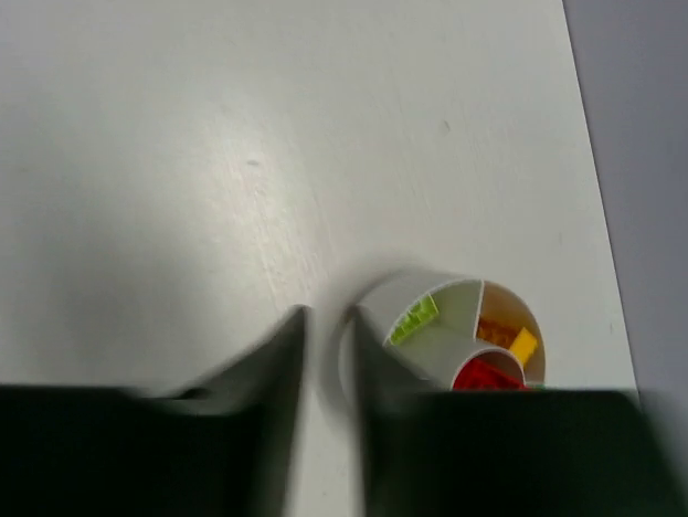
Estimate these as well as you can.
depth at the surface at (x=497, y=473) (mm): 30
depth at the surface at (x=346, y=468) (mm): 381
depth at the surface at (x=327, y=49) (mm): 352
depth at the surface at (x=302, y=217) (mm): 353
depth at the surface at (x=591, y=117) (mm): 450
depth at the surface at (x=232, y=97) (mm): 329
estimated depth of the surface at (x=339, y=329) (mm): 371
